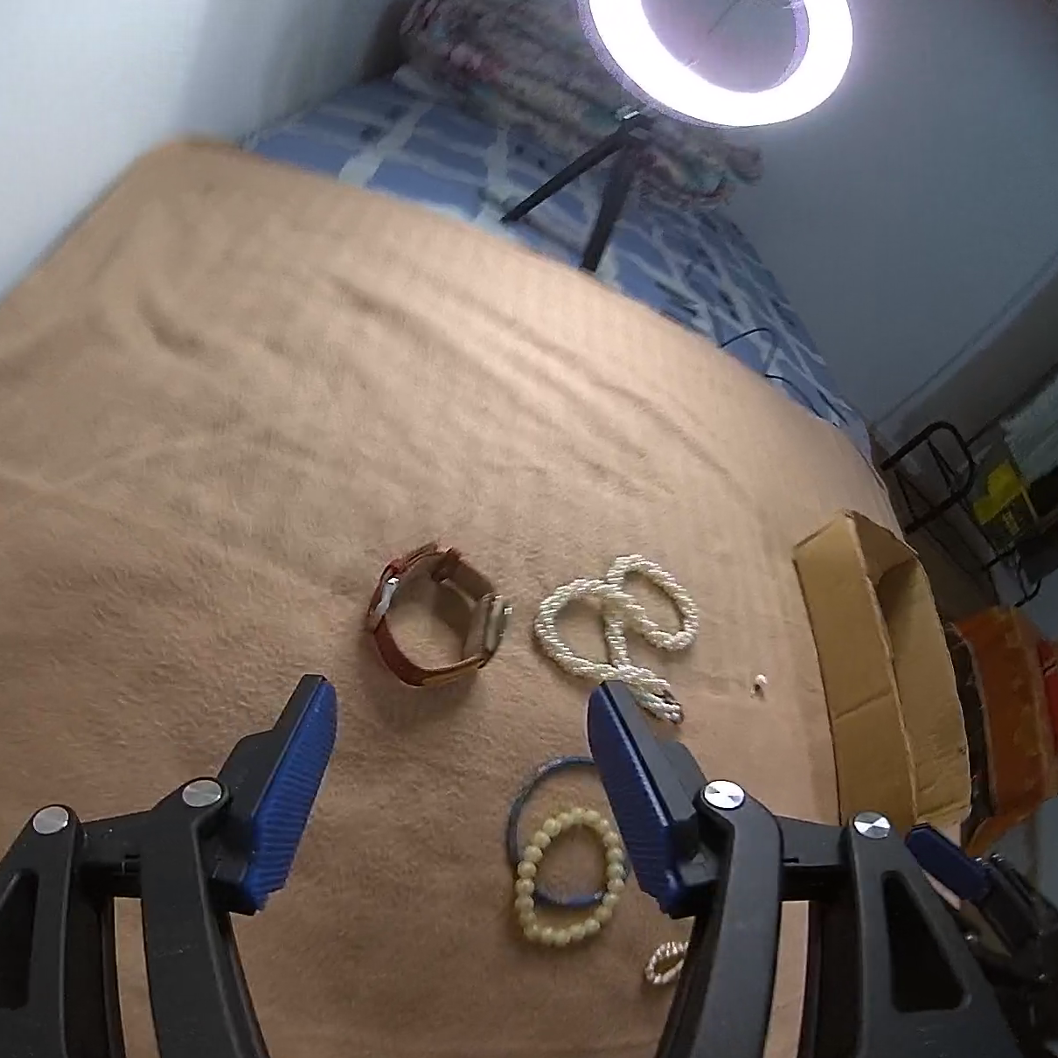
**Find the depth of the cardboard box at (880, 645). Answer in a sentence.**
The camera's distance to the cardboard box at (880, 645) comes out to 0.282 m.

**How wide does the hand have to open to take the watch? Answer in a sentence.**
Measured across, the watch comes to 0.057 m.

